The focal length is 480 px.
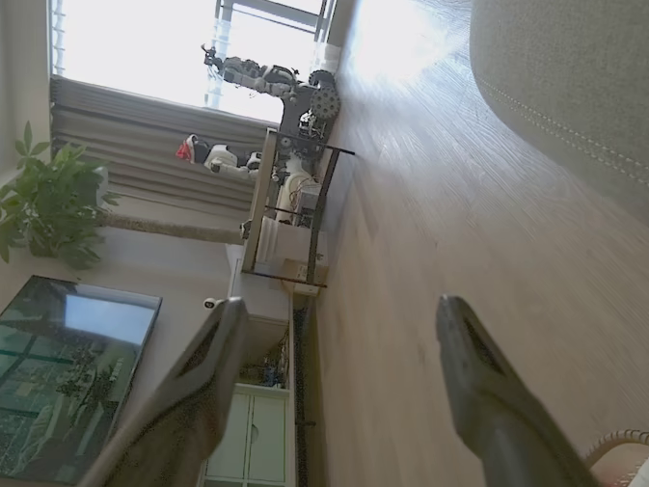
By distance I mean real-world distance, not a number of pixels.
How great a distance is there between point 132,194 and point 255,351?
2087 millimetres

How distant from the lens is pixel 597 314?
64.4cm

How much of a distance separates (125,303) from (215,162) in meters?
1.266

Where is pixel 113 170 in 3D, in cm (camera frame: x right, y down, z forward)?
(-167.5, -57.9, 386.6)

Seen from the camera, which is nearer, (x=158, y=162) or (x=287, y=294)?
(x=287, y=294)

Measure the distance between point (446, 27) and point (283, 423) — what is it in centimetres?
159.6

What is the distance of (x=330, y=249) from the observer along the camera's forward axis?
270.9 centimetres

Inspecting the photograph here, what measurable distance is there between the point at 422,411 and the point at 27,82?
3.824 meters

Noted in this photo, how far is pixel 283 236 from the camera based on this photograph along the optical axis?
8.596ft

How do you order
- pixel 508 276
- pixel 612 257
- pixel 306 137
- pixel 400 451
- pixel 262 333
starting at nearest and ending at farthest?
1. pixel 612 257
2. pixel 508 276
3. pixel 400 451
4. pixel 262 333
5. pixel 306 137

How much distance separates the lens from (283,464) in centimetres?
182.0

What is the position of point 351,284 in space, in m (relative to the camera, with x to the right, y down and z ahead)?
(0.120, 0.185, 2.103)

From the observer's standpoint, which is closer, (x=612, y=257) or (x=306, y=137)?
(x=612, y=257)

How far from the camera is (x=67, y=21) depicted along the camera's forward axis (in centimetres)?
362.0

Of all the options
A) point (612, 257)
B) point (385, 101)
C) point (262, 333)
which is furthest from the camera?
point (262, 333)

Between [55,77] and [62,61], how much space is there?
150 mm

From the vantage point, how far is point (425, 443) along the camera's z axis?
3.677 ft

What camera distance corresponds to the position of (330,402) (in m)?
2.101

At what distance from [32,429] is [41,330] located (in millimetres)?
586

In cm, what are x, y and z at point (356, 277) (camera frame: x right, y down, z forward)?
(13.8, 14.8, 205.6)

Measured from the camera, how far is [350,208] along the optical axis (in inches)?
94.78

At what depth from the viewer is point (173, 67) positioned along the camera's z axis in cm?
376.5

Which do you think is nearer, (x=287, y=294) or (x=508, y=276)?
(x=508, y=276)
